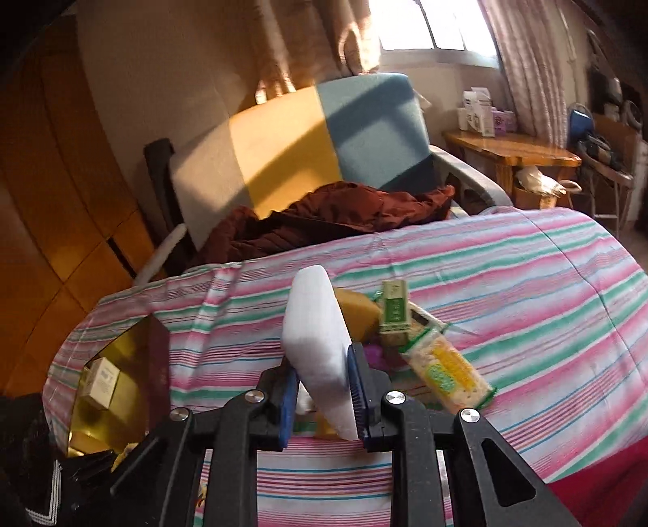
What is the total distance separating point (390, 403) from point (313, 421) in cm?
19.6

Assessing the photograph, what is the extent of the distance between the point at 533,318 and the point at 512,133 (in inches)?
47.88

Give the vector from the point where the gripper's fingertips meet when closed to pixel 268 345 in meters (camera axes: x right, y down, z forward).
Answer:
(-0.076, 0.048, 0.199)

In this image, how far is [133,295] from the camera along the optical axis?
23.95 inches

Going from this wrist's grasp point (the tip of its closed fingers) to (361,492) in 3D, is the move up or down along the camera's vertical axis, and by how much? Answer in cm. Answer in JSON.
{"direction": "down", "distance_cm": 15.1}

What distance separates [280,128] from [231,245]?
524 mm

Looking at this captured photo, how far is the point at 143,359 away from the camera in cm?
37.8

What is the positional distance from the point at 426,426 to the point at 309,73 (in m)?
1.19

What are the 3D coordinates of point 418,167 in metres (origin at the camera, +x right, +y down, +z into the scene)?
(0.367, -0.448, 0.834)

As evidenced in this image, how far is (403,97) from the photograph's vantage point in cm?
71.6

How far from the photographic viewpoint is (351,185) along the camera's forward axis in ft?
2.00

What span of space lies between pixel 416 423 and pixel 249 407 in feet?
0.17

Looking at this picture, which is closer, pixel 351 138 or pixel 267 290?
pixel 267 290

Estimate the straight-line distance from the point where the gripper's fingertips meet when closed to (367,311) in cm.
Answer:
13.8

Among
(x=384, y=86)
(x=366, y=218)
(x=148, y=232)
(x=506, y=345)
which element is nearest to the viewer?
(x=506, y=345)

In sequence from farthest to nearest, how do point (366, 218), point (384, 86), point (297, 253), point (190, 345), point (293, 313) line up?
1. point (384, 86)
2. point (366, 218)
3. point (297, 253)
4. point (190, 345)
5. point (293, 313)

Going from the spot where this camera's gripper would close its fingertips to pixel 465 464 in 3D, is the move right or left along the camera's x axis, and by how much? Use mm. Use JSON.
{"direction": "right", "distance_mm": 38}

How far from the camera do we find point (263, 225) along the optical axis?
2.062 ft

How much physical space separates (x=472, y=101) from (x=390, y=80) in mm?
418

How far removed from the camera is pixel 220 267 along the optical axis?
531 mm

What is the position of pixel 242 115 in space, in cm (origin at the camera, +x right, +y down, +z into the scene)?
(-32.6, -68.0, 80.4)

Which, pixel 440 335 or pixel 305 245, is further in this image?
pixel 305 245

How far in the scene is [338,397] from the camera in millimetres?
115

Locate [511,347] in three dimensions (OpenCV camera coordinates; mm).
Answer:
(220, 74, 222)

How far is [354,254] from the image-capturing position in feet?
1.42

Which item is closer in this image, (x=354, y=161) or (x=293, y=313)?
(x=293, y=313)

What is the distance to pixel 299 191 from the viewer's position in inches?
36.44
